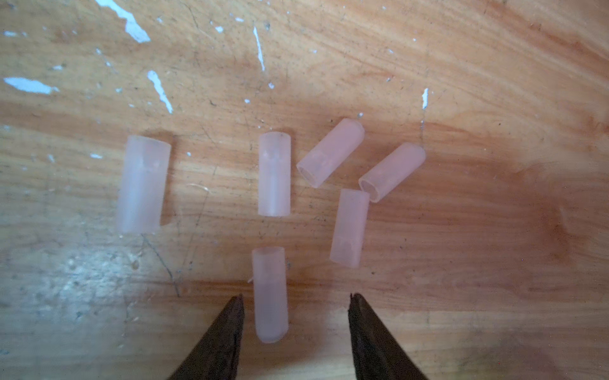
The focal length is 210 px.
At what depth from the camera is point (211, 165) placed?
0.102 metres

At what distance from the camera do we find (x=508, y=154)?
0.497 feet

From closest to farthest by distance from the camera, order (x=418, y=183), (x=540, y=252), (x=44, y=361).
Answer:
(x=44, y=361) < (x=418, y=183) < (x=540, y=252)

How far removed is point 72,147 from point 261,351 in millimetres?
121

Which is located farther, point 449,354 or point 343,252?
point 449,354

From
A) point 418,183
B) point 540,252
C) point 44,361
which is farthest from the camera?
point 540,252

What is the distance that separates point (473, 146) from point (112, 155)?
20.6 centimetres

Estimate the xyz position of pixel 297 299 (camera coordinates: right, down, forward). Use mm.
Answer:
(0, 56, 111)

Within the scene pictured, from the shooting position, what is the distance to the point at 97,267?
0.296 ft

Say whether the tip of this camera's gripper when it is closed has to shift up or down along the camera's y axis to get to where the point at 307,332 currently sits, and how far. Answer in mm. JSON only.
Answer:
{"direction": "down", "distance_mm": 22}

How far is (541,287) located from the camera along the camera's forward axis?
0.156 metres

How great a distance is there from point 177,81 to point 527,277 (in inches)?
9.90

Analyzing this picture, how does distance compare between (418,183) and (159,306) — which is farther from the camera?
(418,183)

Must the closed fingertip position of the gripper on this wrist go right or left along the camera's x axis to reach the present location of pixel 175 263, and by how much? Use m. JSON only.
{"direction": "left", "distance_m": 0.054}

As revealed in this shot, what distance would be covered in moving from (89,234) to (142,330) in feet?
0.147

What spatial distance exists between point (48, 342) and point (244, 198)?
93mm

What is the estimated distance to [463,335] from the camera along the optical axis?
0.137m

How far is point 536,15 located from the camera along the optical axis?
163 millimetres

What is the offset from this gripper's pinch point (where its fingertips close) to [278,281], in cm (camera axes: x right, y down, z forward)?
(-0.8, -0.4, 1.4)

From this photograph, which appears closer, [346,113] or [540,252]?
[346,113]

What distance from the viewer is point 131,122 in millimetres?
95

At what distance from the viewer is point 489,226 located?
0.145 meters

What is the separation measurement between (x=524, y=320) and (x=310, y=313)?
160 mm

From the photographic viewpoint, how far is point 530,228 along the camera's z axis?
6.09 inches

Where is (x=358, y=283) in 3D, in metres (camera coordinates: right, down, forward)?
(0.034, 0.053, 0.120)

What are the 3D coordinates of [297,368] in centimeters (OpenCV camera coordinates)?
(0.0, 8.9, 11.0)

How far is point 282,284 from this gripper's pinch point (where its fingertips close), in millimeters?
16
